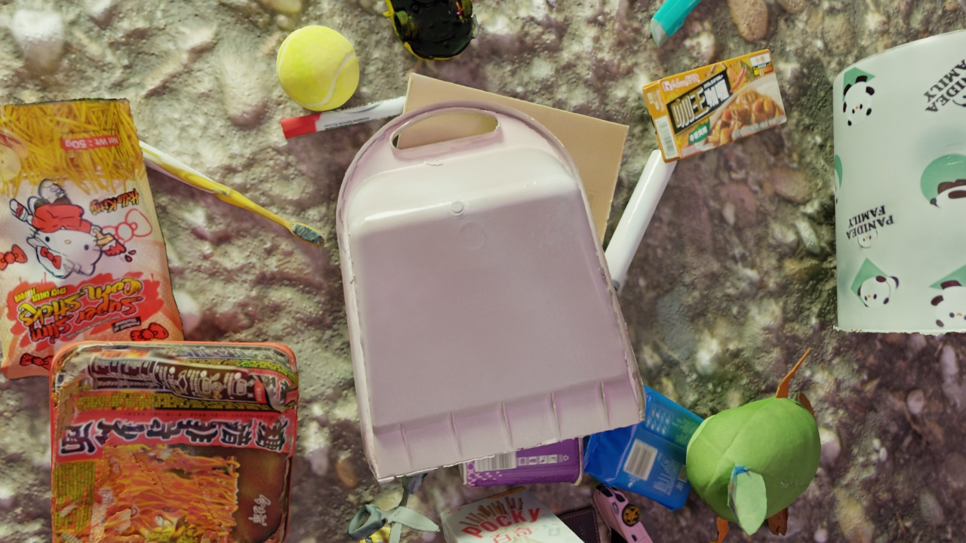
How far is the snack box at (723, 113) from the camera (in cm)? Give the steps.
Opposite edges: (653, 123), (778, 86)
Physical size ≈ 12.5 cm
Size in pixels = √((778 - 653)² + (123 - 86)²) = 130 px
Focal length ≈ 690 px
Depth = focal length × physical size / size in pixels = 690 × 12.5 / 130 = 66.3 cm
